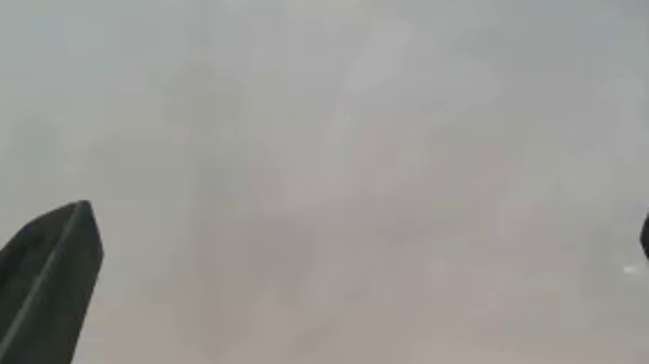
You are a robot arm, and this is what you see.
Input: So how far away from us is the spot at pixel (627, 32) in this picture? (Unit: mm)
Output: Approximately 706 mm.
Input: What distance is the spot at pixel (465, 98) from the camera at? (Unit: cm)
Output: Its depth is about 70.5 cm.
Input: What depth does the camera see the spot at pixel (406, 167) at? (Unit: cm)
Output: Roughly 72.2 cm from the viewpoint.
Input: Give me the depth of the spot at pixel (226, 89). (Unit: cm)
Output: That's 66.8 cm.
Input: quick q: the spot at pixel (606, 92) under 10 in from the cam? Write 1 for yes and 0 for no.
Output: 0
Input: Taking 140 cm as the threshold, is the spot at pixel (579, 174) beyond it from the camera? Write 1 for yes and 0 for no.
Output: 0
